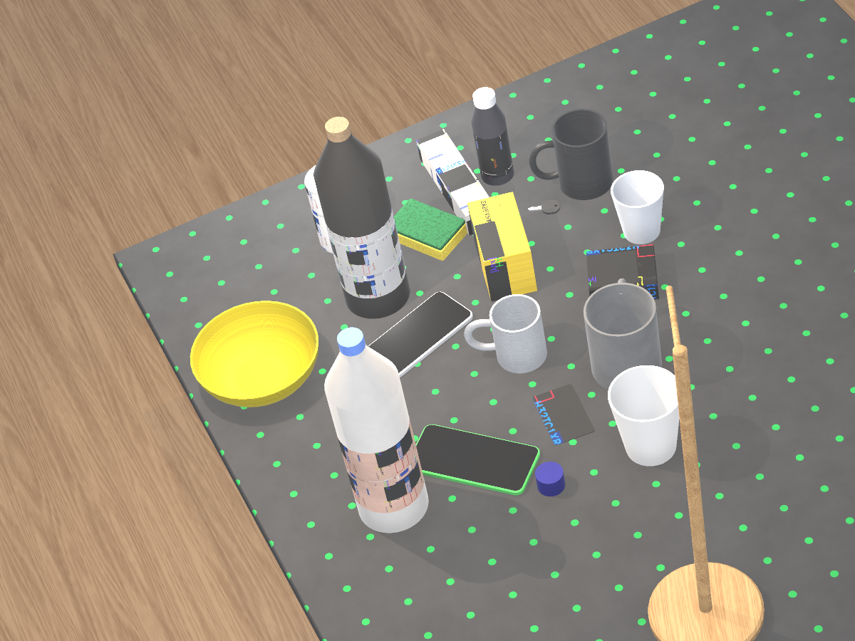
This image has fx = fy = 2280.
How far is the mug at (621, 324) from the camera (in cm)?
291.6
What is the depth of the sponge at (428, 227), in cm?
325.0
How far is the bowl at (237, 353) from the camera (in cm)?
296.2
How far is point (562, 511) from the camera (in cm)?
276.9
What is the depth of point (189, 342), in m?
3.051
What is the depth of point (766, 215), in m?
3.051
